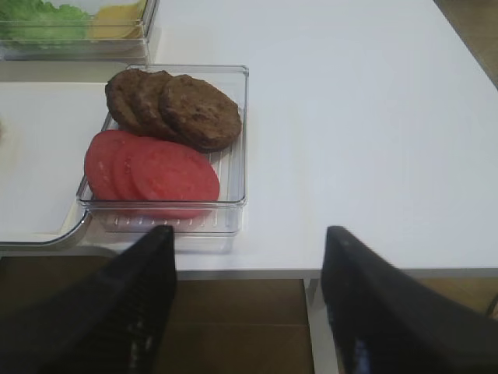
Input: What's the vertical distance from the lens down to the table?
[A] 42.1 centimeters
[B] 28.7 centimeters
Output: [B] 28.7 centimeters
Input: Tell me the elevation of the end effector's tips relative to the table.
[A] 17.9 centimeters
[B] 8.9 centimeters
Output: [A] 17.9 centimeters
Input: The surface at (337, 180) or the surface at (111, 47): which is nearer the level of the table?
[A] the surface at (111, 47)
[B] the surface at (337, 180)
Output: [B] the surface at (337, 180)
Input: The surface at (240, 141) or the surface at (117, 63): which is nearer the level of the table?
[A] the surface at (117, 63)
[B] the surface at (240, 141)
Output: [B] the surface at (240, 141)
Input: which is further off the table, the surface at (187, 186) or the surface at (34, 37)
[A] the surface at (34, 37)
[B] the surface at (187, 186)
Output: [A] the surface at (34, 37)
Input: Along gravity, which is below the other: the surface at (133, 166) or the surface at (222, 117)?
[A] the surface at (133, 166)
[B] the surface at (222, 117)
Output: [B] the surface at (222, 117)
